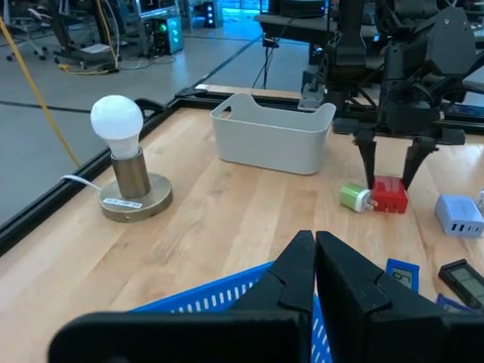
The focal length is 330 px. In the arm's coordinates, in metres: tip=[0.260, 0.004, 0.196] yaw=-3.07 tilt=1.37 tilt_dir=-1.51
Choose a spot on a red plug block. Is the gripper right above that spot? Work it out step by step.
Red plug block: at (390, 195)
Spot straight below the gripper: below the image
Gap right in the image ~ 0.150 m
Gap up in the image ~ 0.299 m
Image right, in the arm's axes = (cos(yaw), sin(yaw)) = (cos(-3.07), sin(-3.07)) = (-0.997, -0.072)
Image up, in the arm's axes = (-sin(yaw), cos(yaw)) = (0.072, -0.997)
Move = gap right * image right + gap up * image up = 0.150 * (-0.997, -0.072) + 0.299 * (0.072, -0.997) = (-0.128, -0.309) m
Goal = tip + move = (0.260, 0.004) + (-0.128, -0.309) = (0.132, -0.305) m
Length of the move = sqrt((-0.128)**2 + (-0.309)**2) = 0.334 m
Lined up (within 0.02 m)? 0.334 >= 0.02, so no
